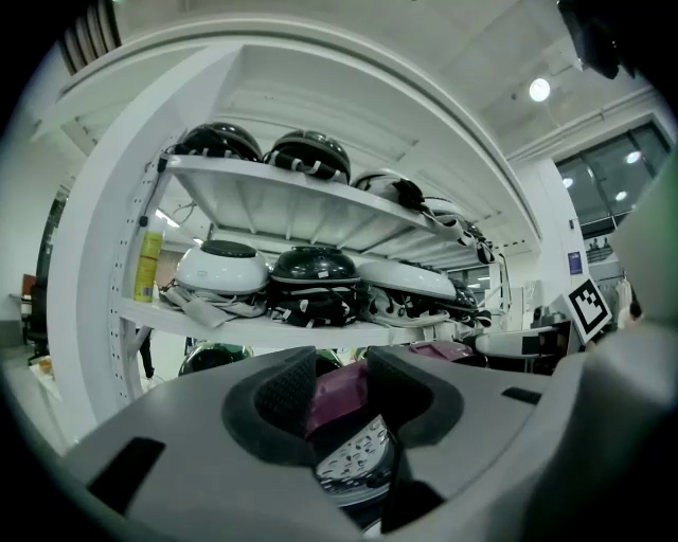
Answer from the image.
Q1. what is distance of pixel <412, 168> to the camera
Give it in cm.
A1. The photo places pixel <412, 168> at a depth of 132.1 cm.

Q2. Say the depth of pixel <351, 314>. Give it in cm.
A2. The estimated depth of pixel <351, 314> from the camera is 44.5 cm.

Q3. By what amount is pixel <393, 215> deeper than pixel <304, 269> (cm)?
A3. From the viewpoint, pixel <393, 215> is farther than pixel <304, 269> by approximately 11.3 cm.

Q4. Looking at this photo, what's the depth of pixel <411, 283> (cm)?
A4. The camera is separated from pixel <411, 283> by 49.5 cm.

Q5. Give the 3D distance separating pixel <412, 168> and pixel <411, 283>. Give it in cm.
A5. distance from pixel <412, 168> to pixel <411, 283> is roughly 137.9 cm

Q6. Which is further off, pixel <387, 176> or pixel <219, 260>?
A6. Measured from the camera, the farther of pixel <387, 176> and pixel <219, 260> is pixel <387, 176>.

